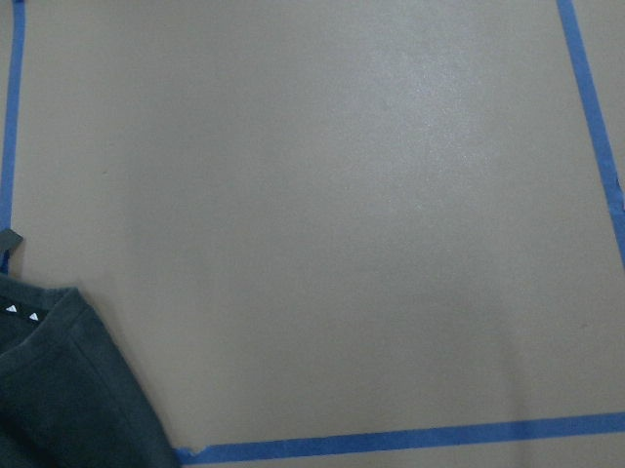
[request] Pixel x=3, y=431 is how far from the camera?
1) 2.220 m 2) 0.553 m 3) 0.276 m 4) 1.108 m
[reply] 3
[request] Tell me the distance from the camera to pixel x=20, y=262.
1) 0.993 m 2) 0.307 m 3) 1.786 m 4) 0.552 m
[reply] 2
[request] In the actual world, pixel x=271, y=222 is how far from pixel x=20, y=262?
1) 0.350 m 2) 0.175 m 3) 0.087 m 4) 0.701 m
[reply] 2
[request] Guess how far pixel x=269, y=429 is from the lens.
1) 0.654 m 2) 0.263 m 3) 0.415 m 4) 1.030 m
[reply] 2
[request] the depth at pixel x=535, y=160?
1) 0.280 m 2) 0.495 m
[reply] 1
[request] Measure the straight-line distance from pixel x=3, y=431 to pixel x=535, y=160.
1) 0.369 m 2) 0.705 m
[reply] 1
[request] What's the distance to pixel x=262, y=161 from the camera position?
1) 0.302 m 2) 0.478 m
[reply] 1
